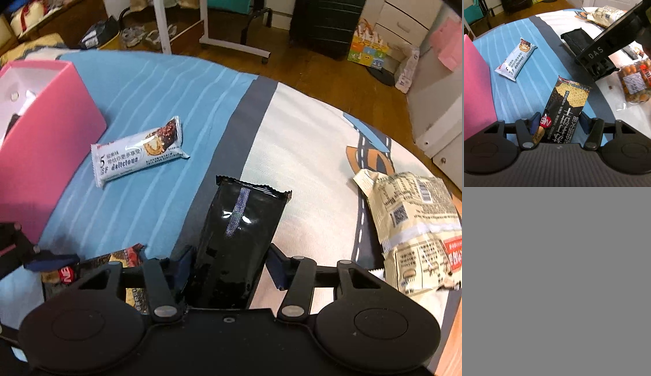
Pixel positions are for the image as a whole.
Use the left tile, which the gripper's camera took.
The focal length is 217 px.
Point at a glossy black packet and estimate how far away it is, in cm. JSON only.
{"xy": [237, 231], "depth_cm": 13.5}
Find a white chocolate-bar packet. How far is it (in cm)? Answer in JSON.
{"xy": [136, 152], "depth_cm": 18.8}
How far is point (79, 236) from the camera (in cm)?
18.0
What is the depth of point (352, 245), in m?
0.17
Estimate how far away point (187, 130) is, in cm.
22.1
